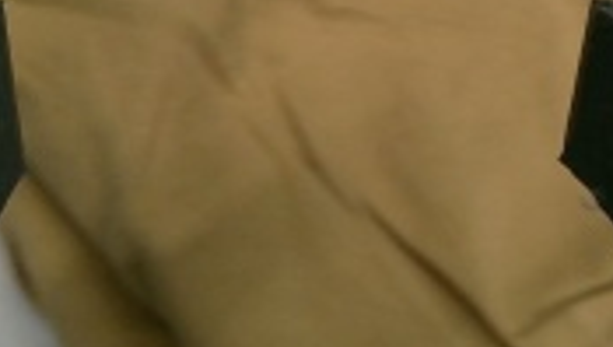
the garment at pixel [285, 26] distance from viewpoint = 6.0 in
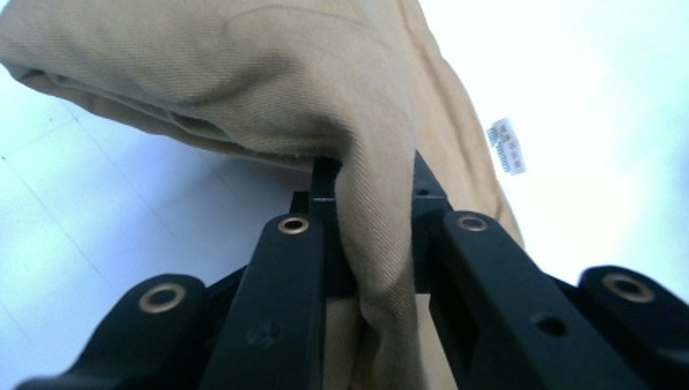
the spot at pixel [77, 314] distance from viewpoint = 5.2 in
